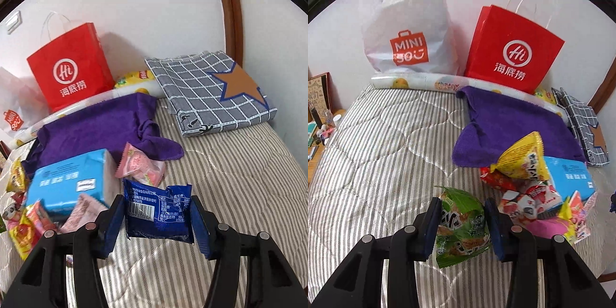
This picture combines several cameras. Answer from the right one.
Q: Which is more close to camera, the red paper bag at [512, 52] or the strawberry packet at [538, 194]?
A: strawberry packet
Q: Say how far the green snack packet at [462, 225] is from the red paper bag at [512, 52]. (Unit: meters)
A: 0.417
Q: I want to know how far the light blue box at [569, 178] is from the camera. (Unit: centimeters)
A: 19.4
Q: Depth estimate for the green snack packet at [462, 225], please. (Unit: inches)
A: 3.8
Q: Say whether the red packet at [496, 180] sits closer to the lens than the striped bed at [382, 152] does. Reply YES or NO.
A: YES
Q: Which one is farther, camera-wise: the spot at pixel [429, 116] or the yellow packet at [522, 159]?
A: spot at pixel [429, 116]
